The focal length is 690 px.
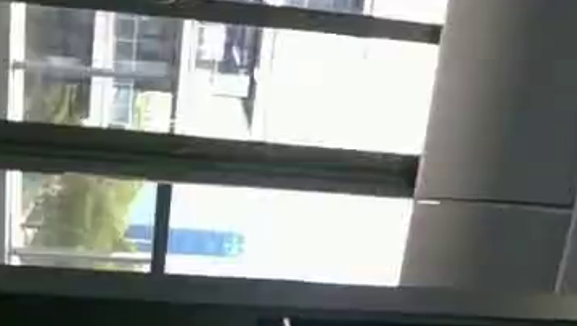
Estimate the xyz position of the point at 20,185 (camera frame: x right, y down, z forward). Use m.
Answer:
(-0.947, 0.078, 2.410)

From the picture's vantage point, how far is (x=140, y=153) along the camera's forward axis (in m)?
2.331

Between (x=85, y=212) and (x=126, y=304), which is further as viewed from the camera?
(x=85, y=212)

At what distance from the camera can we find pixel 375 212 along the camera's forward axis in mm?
2404

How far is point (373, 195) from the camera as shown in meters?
2.325

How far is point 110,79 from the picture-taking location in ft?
7.347

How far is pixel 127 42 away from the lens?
2197mm

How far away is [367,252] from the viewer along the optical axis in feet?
8.047

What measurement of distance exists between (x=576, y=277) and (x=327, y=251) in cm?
80.8

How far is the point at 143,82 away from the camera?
224.4 centimetres

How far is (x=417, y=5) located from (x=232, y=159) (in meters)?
0.790

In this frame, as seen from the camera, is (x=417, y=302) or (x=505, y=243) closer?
(x=417, y=302)

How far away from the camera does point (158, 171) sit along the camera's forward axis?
2.321 m

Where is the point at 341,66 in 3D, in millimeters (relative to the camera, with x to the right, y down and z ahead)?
(171, -315, 2232)

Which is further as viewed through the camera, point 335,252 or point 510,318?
point 335,252

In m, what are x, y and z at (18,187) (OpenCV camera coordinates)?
(-0.954, 0.084, 2.413)

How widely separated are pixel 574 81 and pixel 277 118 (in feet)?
3.096

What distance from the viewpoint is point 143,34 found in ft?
7.184

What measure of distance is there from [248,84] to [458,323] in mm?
1879

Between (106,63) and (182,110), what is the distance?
0.947 ft

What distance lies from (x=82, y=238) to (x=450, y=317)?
7.320ft
